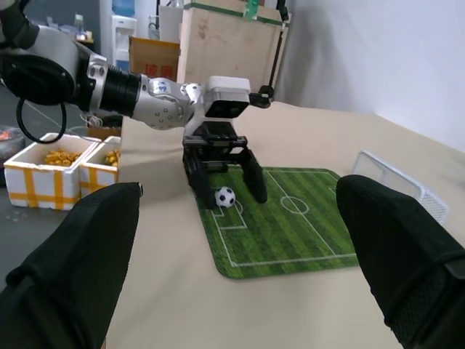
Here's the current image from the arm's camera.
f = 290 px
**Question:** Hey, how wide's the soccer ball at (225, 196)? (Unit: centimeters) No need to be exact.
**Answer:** 2

